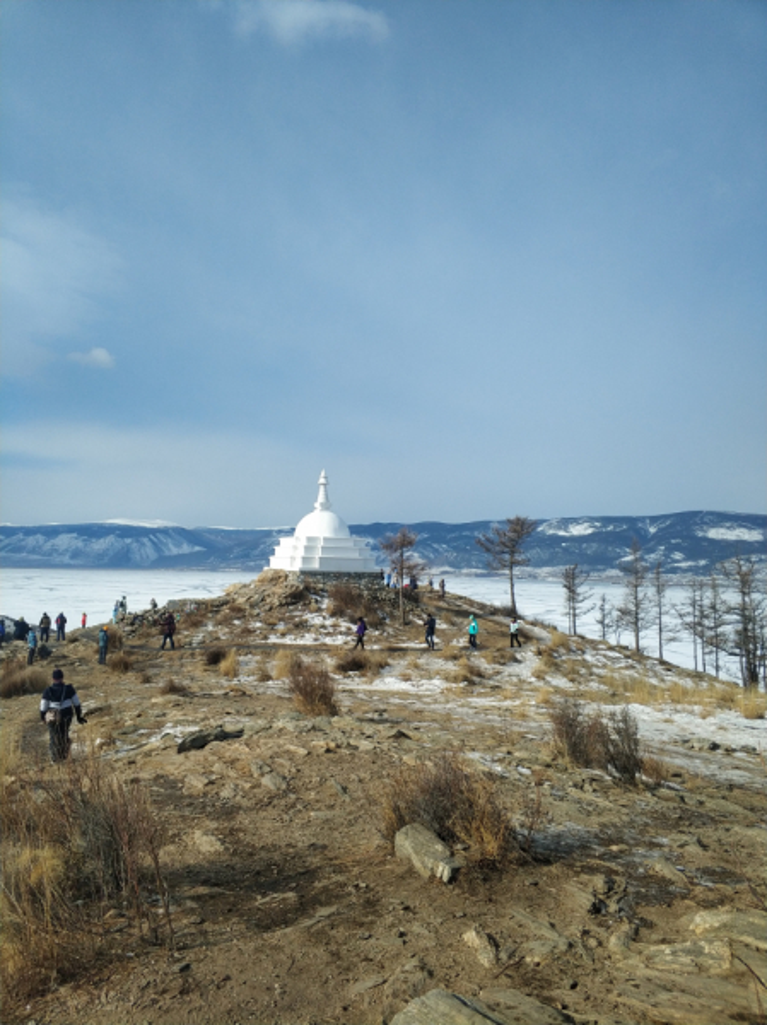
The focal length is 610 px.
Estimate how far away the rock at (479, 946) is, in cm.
371.7
